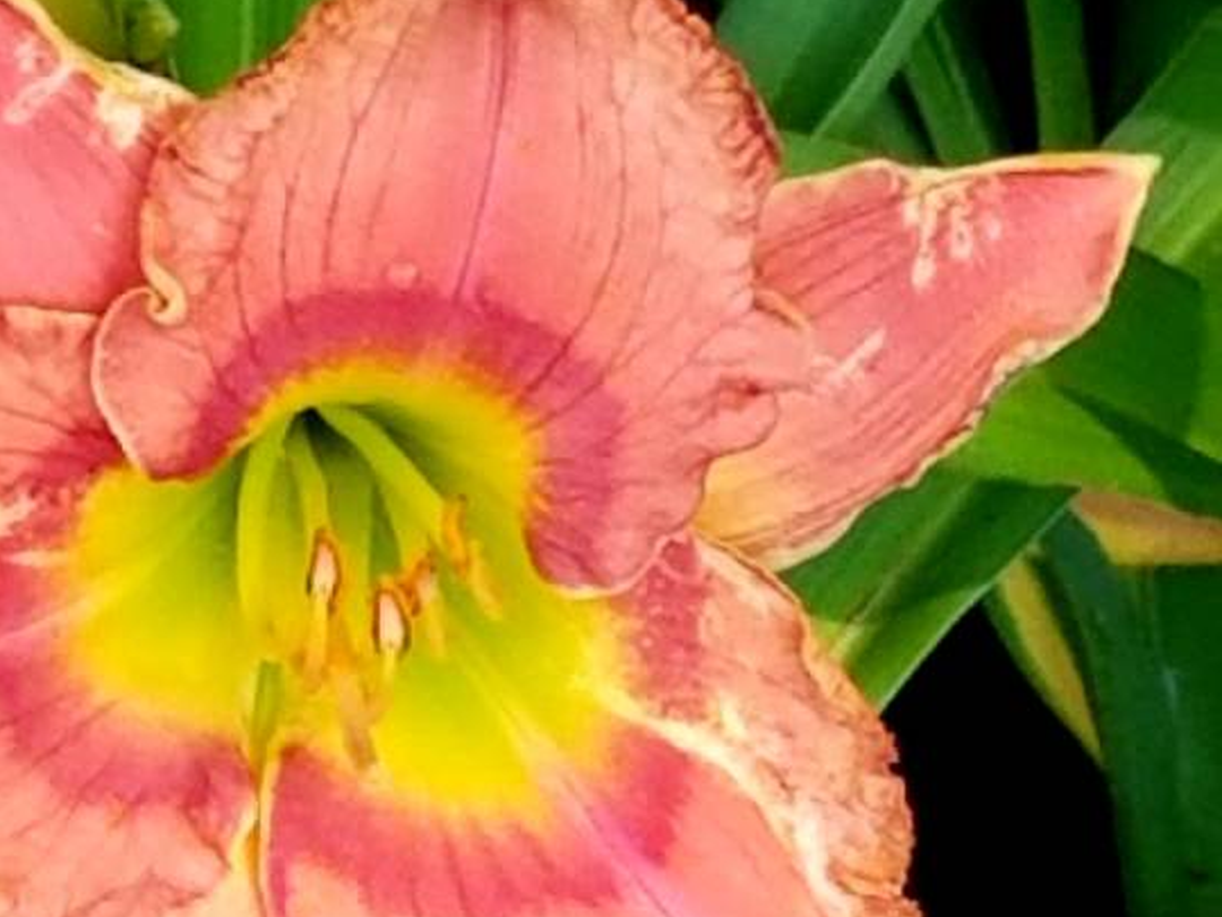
Of the green leaf @ (1055, 1) and the ruffled petal @ (471, 236), the more remote from the camera is the green leaf.
The camera is separated from the spot at (820, 218) by sixteen inches.
As for the spot at (940, 700) and the spot at (127, 202), the farther away is the spot at (940, 700).
The z-distance from the camera to the stamen @ (256, 533) is sixteen inches.
The Euclidean distance from the stamen @ (256, 533) to the spot at (820, 218) measures two inches.
The distance between the camera and the pink flower @ (347, 587) comes out to seventeen inches.
